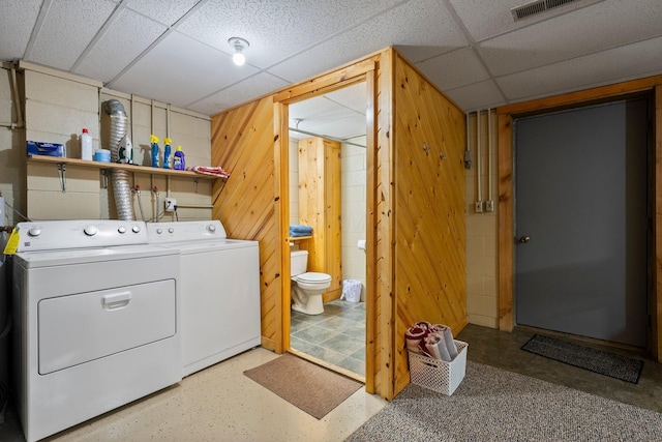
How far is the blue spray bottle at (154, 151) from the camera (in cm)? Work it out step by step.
Edges: (154, 134), (155, 167)
True size ≈ 27.3 cm
Apparent size = √((155 − 154)² + (167 − 134)²) = 33 px
Focal length ≈ 320 px
Distance from the camera = focal length × true size / apparent size = 320 × 27.3 / 33 = 264.7 cm
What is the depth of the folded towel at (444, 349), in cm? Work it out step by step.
Edges: (441, 333), (441, 360)
True size ≈ 17.6 cm
Apparent size = 360 − 333 = 27 px
Distance from the camera = focal length × true size / apparent size = 320 × 17.6 / 27 = 208.6 cm
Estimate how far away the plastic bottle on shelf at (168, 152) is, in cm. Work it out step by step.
Edges: (168, 137), (167, 168)
True size ≈ 26.8 cm
Apparent size = √((168 − 167)² + (168 − 137)²) = 31 px
Distance from the camera = focal length × true size / apparent size = 320 × 26.8 / 31 = 276.6 cm
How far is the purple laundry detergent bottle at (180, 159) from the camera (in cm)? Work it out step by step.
Edges: (179, 145), (179, 170)
True size ≈ 21.6 cm
Apparent size = 170 − 145 = 25 px
Distance from the camera = focal length × true size / apparent size = 320 × 21.6 / 25 = 276.5 cm
